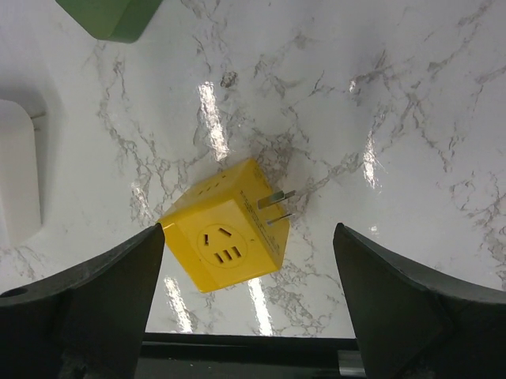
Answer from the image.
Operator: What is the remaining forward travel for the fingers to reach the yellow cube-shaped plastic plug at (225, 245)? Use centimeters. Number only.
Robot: 1.2
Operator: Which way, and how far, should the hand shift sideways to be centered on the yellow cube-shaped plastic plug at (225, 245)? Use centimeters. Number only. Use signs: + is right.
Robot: -1.3
